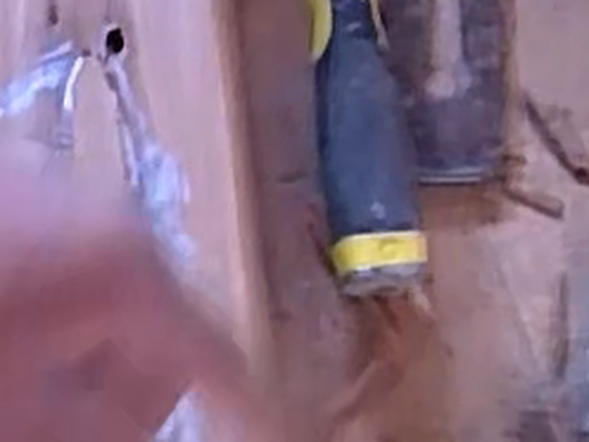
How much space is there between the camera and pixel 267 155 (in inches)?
19.36

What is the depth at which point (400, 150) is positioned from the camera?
1.527ft

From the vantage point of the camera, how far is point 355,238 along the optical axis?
438mm

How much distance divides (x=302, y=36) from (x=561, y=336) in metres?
0.146

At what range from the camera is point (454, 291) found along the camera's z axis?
1.558 feet

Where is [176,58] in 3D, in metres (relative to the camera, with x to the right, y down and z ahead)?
(-0.037, -0.051, 0.417)

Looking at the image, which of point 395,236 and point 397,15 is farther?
point 397,15

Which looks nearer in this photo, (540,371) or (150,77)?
(150,77)

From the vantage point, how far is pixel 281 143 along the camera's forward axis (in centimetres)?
48.7

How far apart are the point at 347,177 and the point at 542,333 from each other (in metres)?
0.093

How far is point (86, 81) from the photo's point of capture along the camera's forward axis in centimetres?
41.5

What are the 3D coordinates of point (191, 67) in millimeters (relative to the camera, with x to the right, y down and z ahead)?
(-32, -48, 416)

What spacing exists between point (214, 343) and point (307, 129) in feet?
0.584

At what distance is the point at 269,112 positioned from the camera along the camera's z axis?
0.493 metres

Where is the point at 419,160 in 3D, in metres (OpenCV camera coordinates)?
(0.045, -0.022, 0.476)

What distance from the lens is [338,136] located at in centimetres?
44.6

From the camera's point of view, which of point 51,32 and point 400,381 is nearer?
point 51,32

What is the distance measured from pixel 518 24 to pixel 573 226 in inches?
3.04

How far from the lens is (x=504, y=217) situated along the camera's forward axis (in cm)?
47.6

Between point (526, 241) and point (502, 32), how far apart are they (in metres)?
0.078

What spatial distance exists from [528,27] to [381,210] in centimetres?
9.9
